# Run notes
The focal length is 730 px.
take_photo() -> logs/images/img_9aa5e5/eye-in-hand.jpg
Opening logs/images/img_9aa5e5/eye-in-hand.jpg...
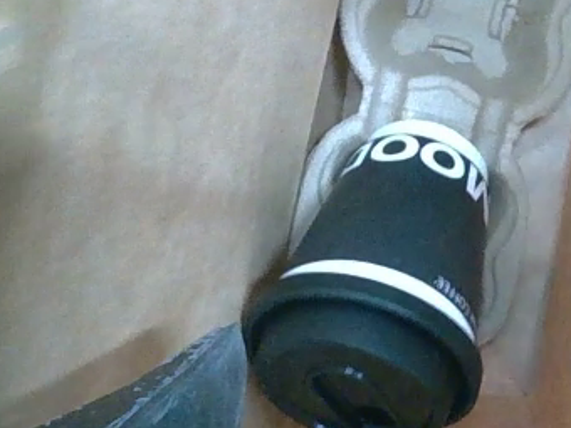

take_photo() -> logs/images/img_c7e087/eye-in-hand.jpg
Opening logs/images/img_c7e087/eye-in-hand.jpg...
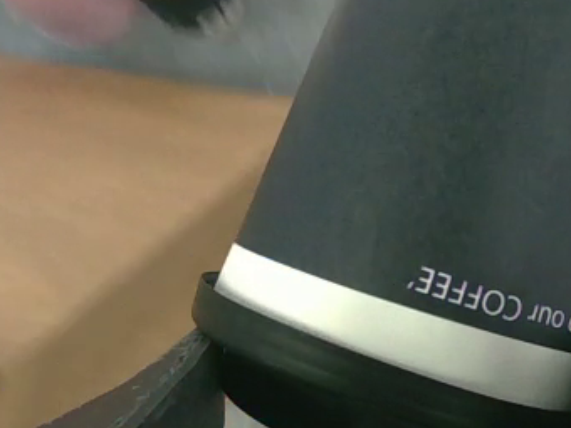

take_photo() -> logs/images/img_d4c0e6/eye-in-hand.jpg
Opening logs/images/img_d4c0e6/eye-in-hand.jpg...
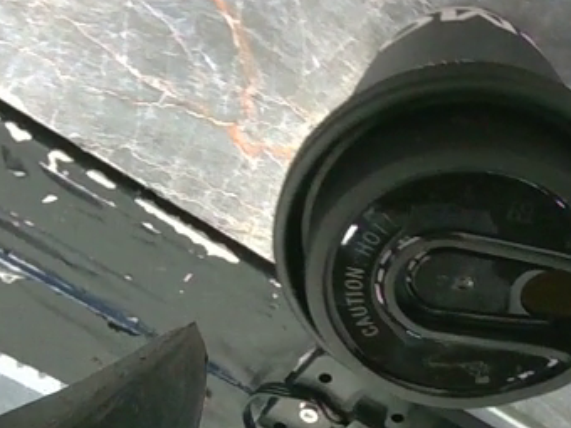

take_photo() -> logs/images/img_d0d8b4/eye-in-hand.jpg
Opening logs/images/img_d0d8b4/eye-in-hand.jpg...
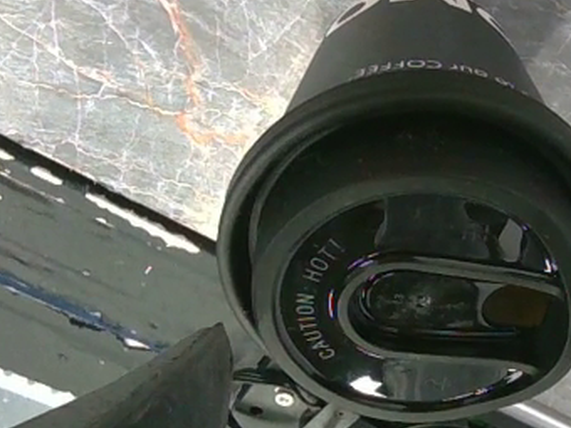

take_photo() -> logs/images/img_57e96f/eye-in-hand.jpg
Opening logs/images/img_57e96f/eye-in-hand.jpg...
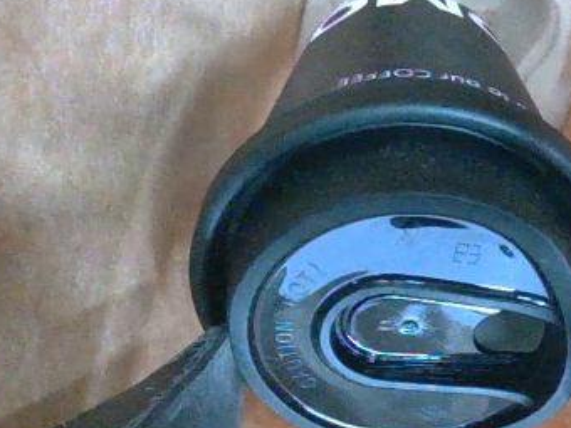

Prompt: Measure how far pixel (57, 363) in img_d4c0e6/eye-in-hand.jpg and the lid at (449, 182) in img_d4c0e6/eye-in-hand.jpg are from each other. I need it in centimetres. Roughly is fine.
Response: 27 cm

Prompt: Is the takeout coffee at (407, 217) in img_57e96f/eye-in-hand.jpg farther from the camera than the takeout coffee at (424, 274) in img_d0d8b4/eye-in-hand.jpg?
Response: no

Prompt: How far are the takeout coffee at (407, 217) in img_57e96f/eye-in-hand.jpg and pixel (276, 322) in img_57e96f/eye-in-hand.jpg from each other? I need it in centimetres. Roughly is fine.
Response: 3 cm

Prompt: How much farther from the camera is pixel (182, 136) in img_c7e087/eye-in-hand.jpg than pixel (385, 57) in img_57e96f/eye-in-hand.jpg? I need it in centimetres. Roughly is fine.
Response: 27 cm

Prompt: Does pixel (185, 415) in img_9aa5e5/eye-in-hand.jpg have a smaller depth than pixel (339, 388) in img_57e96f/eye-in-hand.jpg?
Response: yes

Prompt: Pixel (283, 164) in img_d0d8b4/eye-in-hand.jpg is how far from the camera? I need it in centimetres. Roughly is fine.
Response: 15 cm

